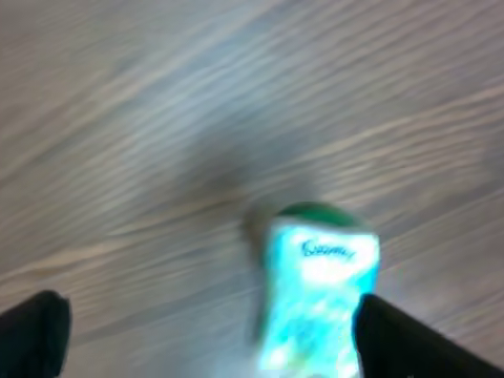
With the gripper as reference, the container located at (320, 294) sits to the right.
The approach-axis offset between the TCP and the container located at (320, 294) is 2 inches.
